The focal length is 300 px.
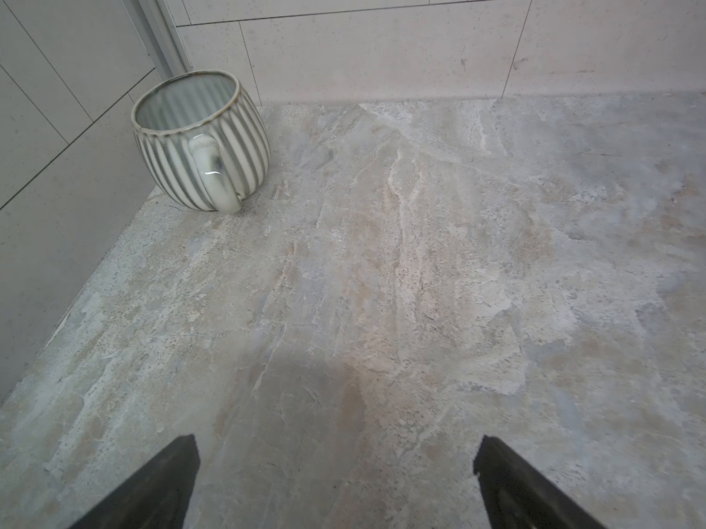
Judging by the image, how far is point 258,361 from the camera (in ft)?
0.586

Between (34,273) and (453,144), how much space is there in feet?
1.207

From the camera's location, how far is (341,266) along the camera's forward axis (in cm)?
21.7

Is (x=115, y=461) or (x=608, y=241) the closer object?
(x=115, y=461)

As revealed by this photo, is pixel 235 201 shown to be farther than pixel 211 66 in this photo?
No

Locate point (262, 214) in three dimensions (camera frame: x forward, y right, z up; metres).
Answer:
(0.255, -0.079, 0.040)

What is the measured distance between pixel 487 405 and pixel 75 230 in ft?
1.095

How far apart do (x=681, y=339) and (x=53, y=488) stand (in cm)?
35.1

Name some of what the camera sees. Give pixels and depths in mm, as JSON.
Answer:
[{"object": "striped mug", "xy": [200, 136], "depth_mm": 204}]

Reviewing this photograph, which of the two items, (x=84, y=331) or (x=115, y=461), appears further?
(x=84, y=331)

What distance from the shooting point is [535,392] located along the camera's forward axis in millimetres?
160

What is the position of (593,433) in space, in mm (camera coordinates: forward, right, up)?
(148, 118, -78)

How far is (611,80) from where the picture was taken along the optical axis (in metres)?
0.326

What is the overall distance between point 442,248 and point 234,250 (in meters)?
0.161

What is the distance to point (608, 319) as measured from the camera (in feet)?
0.597

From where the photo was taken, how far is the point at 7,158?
0.682 feet

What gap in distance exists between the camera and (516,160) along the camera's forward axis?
273 millimetres

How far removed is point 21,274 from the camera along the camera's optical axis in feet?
0.687
